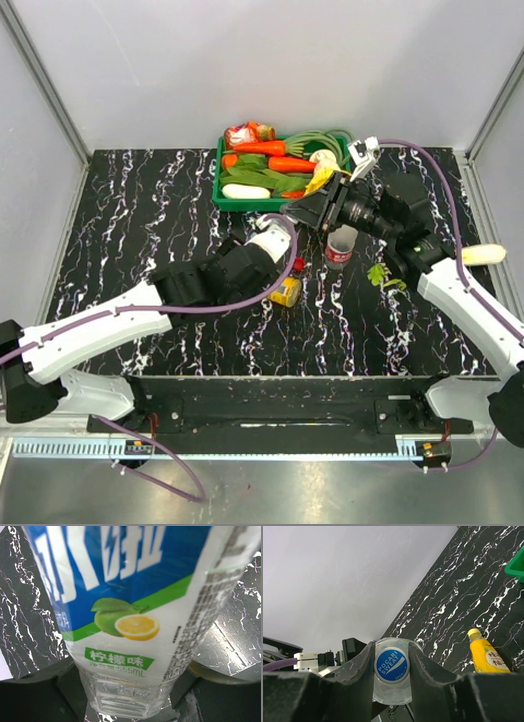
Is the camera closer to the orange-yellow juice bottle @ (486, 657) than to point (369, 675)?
nope
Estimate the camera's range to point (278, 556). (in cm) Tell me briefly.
About 58.3 centimetres.
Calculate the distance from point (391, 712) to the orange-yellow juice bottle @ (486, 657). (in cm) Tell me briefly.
Close to 39.1 centimetres.
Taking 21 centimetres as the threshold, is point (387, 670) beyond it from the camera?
nope
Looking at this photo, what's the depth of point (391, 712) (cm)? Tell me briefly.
Its depth is about 56.9 centimetres.
